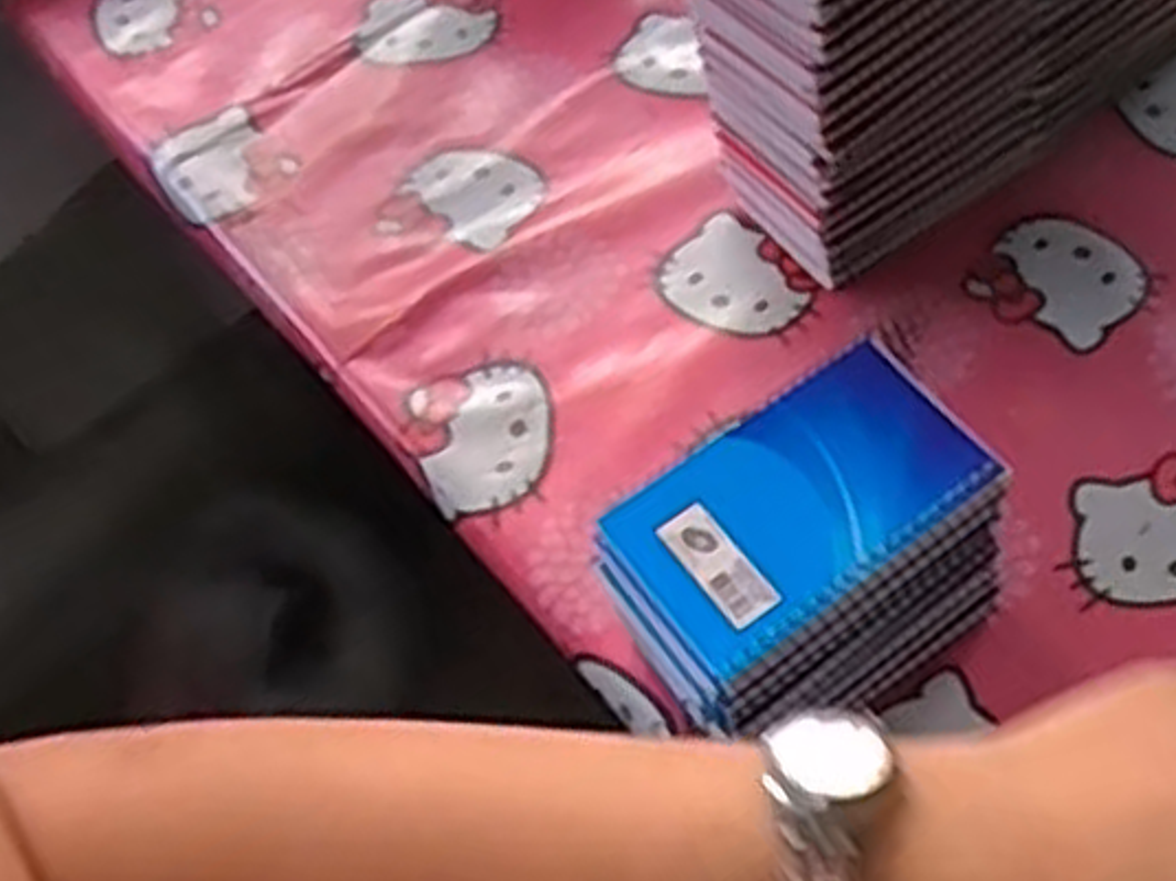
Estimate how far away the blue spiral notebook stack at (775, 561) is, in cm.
58.2
